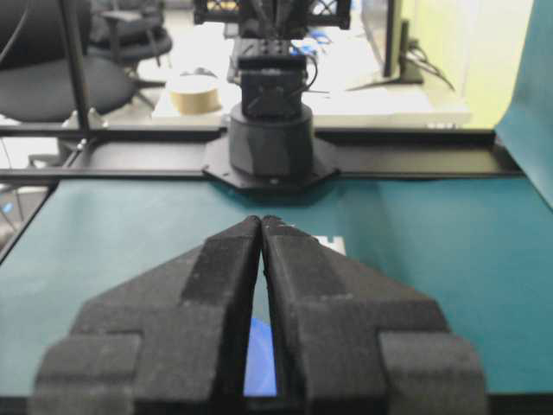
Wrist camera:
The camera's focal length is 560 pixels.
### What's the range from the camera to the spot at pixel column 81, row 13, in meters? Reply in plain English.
Relative to the camera, the spot at pixel column 81, row 13 sits at a depth of 2.157 meters.

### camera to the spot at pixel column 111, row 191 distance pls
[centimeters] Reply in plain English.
The distance from the camera to the spot at pixel column 111, row 191 is 79.3 centimeters.

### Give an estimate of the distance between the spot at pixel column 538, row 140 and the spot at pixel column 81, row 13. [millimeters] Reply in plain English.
Measured point to point, the spot at pixel column 538, row 140 and the spot at pixel column 81, row 13 are 1871 millimeters apart.

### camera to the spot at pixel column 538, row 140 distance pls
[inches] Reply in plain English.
The spot at pixel column 538, row 140 lies at roughly 32.3 inches from the camera.

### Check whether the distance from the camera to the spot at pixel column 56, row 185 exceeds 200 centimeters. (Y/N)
N

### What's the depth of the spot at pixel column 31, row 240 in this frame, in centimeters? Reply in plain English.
Along the camera's viewing axis, the spot at pixel column 31, row 240 is 68.1 centimeters out.

